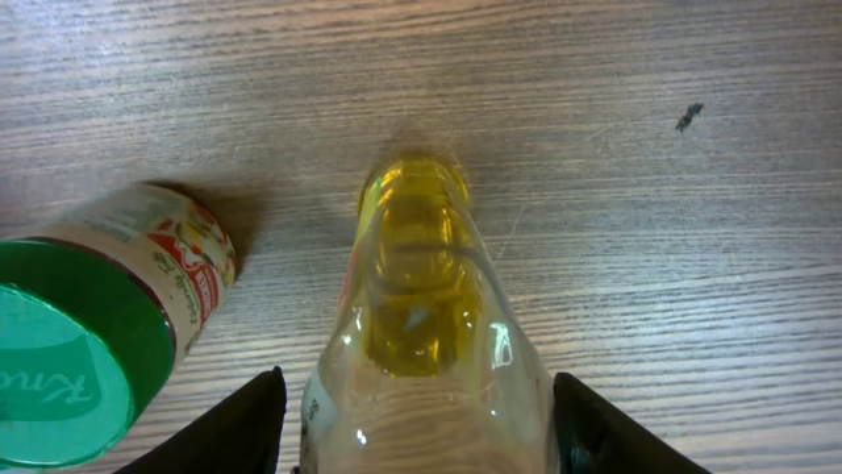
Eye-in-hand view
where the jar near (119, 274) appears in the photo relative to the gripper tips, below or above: above
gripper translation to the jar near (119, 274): 88 millimetres left; 9 millimetres up; 36 millimetres forward
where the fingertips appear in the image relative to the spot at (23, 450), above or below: above
